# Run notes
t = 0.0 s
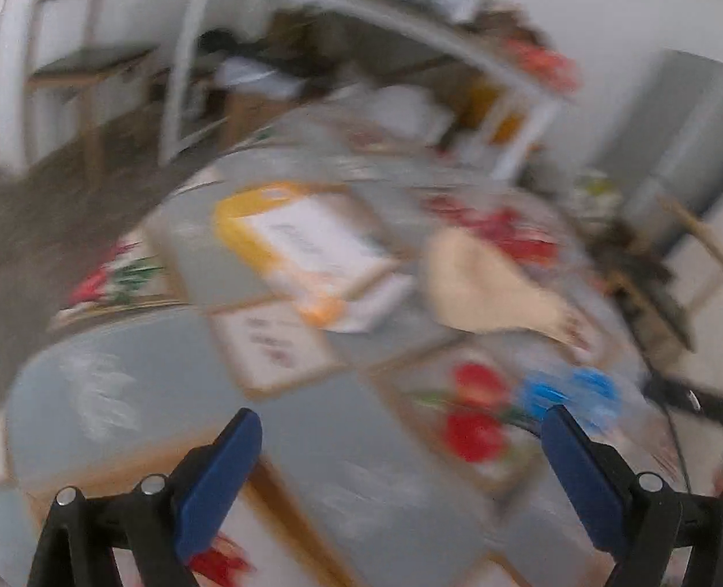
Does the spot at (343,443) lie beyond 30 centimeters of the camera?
Nope
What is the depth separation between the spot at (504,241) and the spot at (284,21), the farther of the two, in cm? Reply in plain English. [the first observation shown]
The spot at (284,21) is 94.9 centimeters farther back.
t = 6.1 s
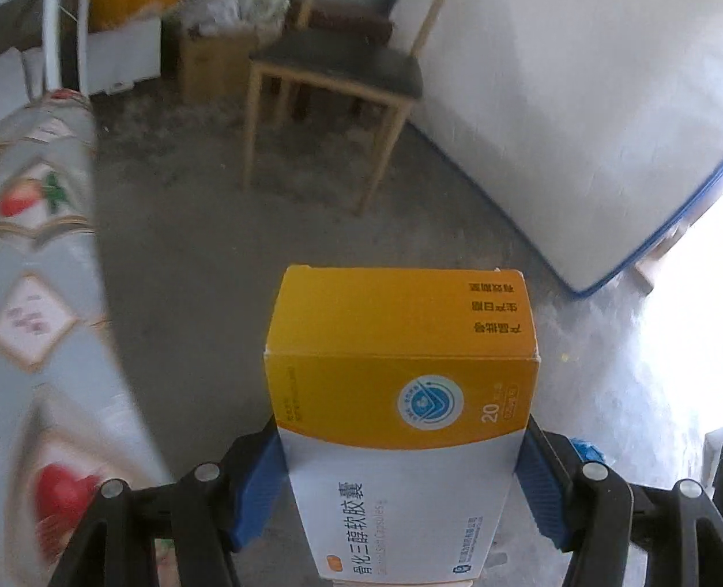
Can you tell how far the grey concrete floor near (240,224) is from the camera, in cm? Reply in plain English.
Estimated at 86.8 centimeters.
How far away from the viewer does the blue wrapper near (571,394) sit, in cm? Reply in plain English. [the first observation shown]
I'd say 23.9 centimeters.
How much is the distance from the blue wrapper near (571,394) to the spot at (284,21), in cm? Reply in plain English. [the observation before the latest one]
Close to 183.1 centimeters.
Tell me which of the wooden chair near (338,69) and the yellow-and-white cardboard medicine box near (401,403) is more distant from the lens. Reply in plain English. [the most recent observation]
The wooden chair is the farther one.
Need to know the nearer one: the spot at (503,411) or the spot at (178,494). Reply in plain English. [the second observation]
The spot at (178,494) is nearer the lens.
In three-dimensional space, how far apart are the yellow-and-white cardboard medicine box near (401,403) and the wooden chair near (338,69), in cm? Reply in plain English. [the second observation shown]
I'd say 78.5 centimeters.
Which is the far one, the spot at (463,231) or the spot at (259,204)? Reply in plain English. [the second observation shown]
The more distant is the spot at (463,231).
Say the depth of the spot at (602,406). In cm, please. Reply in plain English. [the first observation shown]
The spot at (602,406) sits about 22.4 centimeters away.
